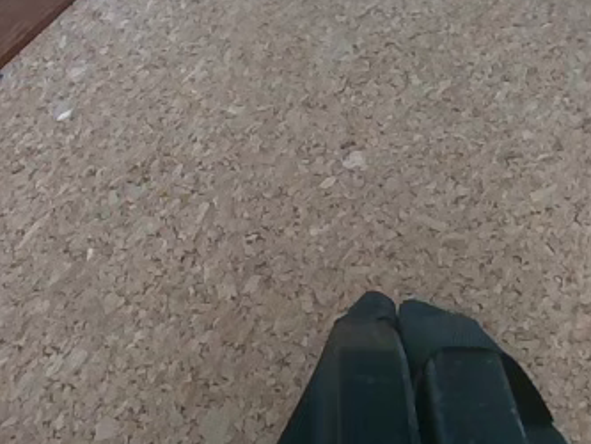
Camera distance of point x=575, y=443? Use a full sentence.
The depth of point x=575, y=443 is 0.091 m.
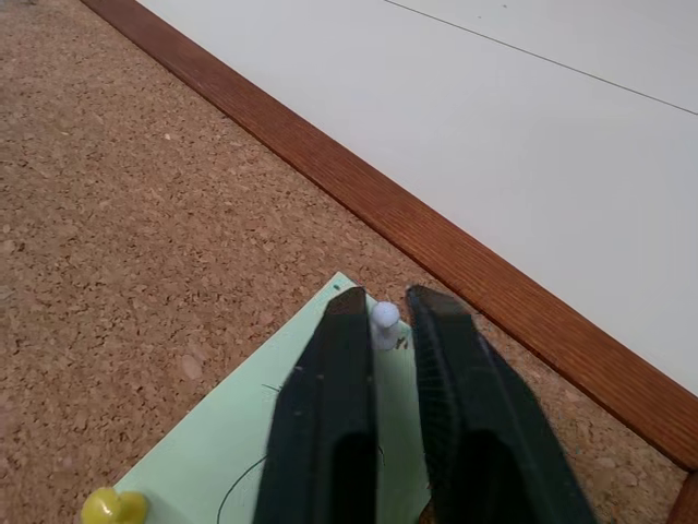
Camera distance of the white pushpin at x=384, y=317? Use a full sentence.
The depth of the white pushpin at x=384, y=317 is 0.097 m.
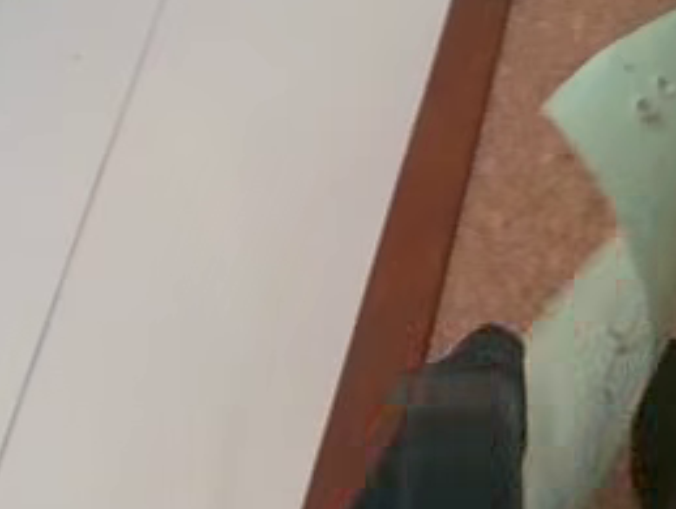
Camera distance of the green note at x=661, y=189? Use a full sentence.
The depth of the green note at x=661, y=189 is 0.076 m.
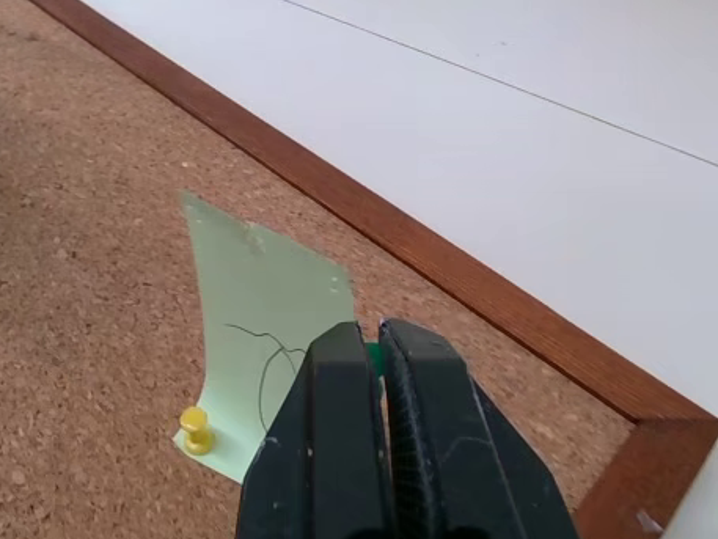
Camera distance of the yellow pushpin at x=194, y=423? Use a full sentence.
The depth of the yellow pushpin at x=194, y=423 is 0.143 m.
